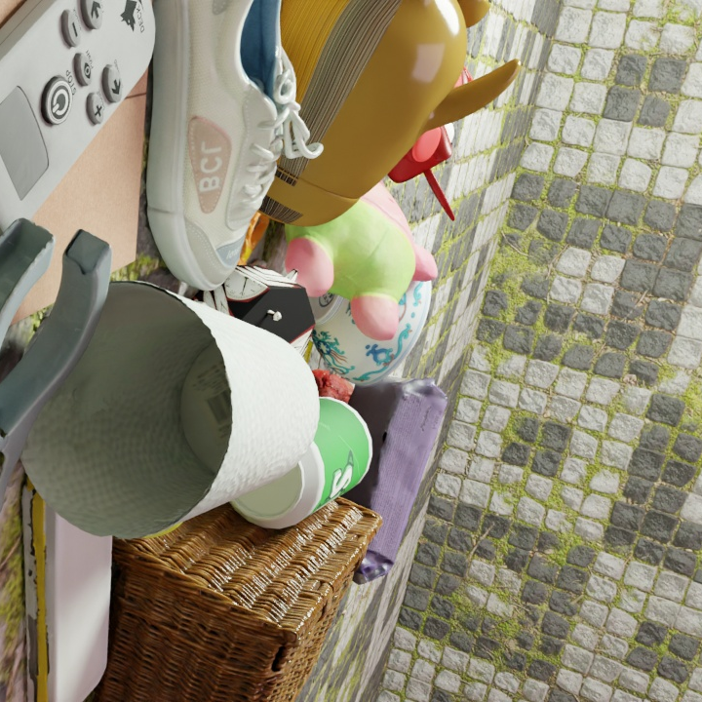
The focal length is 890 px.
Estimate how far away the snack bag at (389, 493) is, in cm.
86.9
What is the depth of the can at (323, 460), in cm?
73.5
